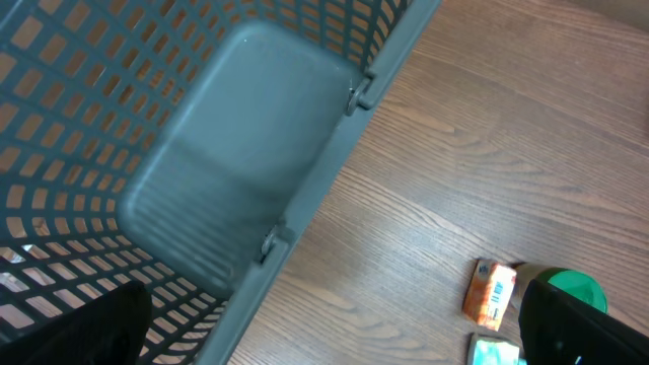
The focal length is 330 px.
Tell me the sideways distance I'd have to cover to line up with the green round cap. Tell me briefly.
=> 26.3 cm right, roughly.
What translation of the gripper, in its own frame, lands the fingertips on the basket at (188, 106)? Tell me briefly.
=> Move 19.5 cm left, 3.5 cm down and 39.3 cm forward.
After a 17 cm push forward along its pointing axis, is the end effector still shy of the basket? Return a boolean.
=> true
